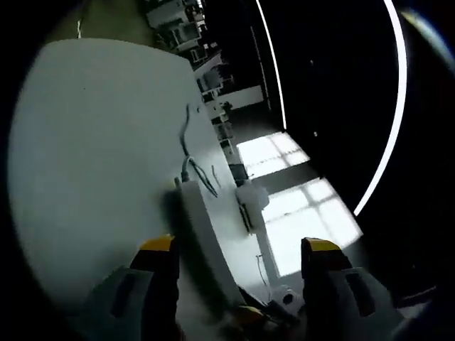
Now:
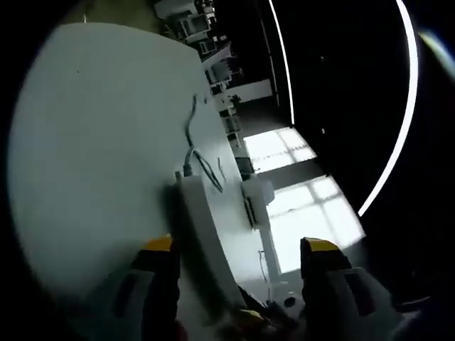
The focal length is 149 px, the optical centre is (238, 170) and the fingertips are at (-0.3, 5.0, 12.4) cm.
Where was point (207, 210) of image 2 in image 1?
[206, 214]
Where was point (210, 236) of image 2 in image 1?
[210, 239]
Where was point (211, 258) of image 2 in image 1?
[211, 261]
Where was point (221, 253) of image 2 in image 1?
[221, 256]
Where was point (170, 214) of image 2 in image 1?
[171, 219]
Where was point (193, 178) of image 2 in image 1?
[190, 183]
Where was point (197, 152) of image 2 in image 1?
[193, 160]
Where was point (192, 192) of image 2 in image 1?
[190, 197]
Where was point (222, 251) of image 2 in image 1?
[221, 254]
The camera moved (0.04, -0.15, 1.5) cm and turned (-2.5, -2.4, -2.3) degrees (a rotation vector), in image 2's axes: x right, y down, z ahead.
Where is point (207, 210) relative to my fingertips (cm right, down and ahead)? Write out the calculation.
In image 1: (206, 214)
Lens distortion: small
Without the rotation = (206, 214) rotated by (2.5, 2.4, 2.3) degrees = (211, 206)
Shift in x = 211 - 207 = 4 px, too small to triangulate
Estimated depth: about 15.3 cm
Right of the camera: about -3.3 cm
Down from the camera: about 4.3 cm
Offset = (right, down, depth) - fingertips = (-3.3, 4.3, 15.3) - (-0.3, 5.0, 12.4) = (-3.0, -0.7, 2.9) cm
Between the fingers? no
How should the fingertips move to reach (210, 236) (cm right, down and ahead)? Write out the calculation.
In image 1: (210, 239)
Lens distortion: small
Without the rotation = (210, 239) rotated by (2.5, 2.4, 2.3) degrees = (214, 230)
Shift in y = 230 - 236 = -6 px, too small to triangulate
Estimated depth: about 15.1 cm
Right of the camera: about -3.0 cm
Down from the camera: about 7.3 cm
Offset = (right, down, depth) - fingertips = (-3.0, 7.3, 15.1) - (-0.3, 5.0, 12.4) = (-2.7, 2.3, 2.7) cm
Between the fingers? no
